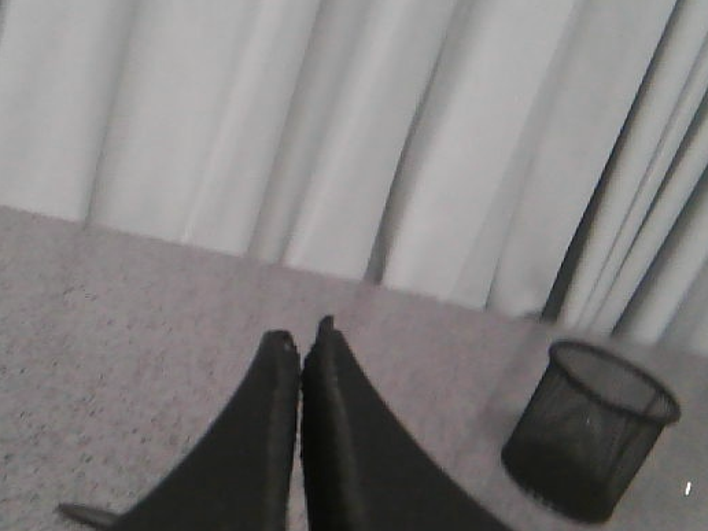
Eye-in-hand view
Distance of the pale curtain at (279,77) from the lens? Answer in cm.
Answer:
Maybe 60 centimeters.
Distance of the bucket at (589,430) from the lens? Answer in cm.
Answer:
Maybe 45 centimeters.
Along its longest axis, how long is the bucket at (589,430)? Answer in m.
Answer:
Around 0.12 meters long.
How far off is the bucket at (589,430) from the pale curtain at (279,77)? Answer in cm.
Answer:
approx 36 centimeters
